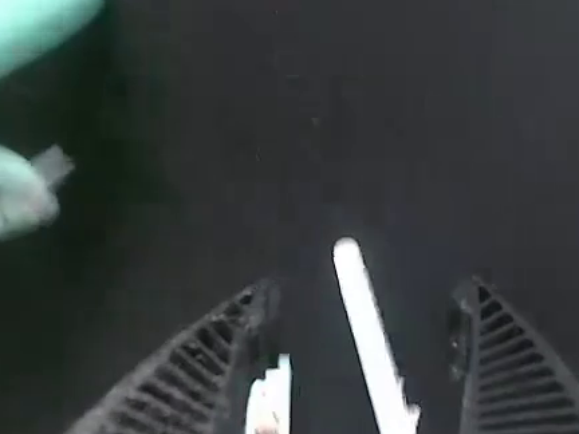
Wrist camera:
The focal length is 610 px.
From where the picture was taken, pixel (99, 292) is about 24.4 centimetres away.
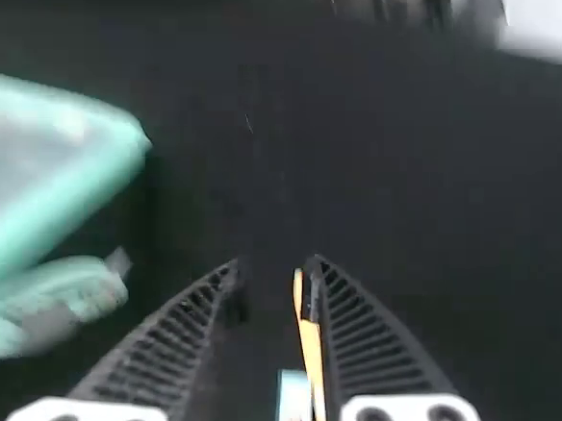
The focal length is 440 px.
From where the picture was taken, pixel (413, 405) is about 7.8 centimetres away.
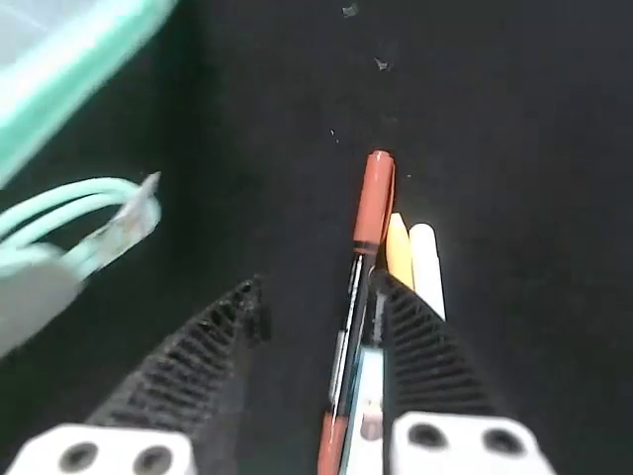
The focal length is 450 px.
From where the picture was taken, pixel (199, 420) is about 8.4 centimetres away.
